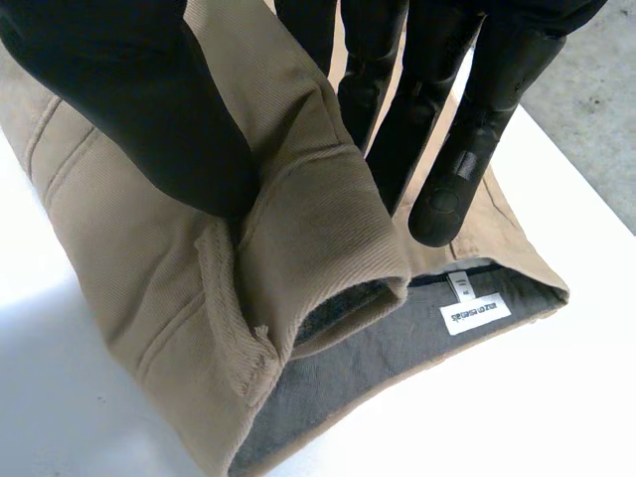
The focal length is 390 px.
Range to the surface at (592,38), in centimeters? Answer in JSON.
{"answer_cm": 57}
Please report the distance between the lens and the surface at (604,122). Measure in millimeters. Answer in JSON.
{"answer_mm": 586}
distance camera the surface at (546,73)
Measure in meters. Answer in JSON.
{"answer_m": 0.62}
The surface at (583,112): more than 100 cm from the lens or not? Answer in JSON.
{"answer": false}
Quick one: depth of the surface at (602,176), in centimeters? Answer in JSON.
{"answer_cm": 61}
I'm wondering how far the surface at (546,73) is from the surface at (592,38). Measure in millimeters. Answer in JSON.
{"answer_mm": 70}
